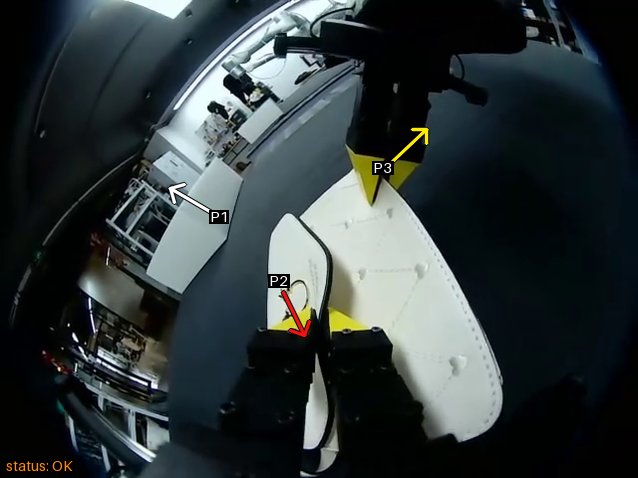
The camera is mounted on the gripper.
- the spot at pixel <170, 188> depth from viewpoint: 366.8 cm
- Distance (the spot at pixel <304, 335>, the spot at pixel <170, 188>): 491.6 cm
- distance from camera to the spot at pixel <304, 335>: 8.7 cm
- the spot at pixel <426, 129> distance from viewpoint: 23.2 cm
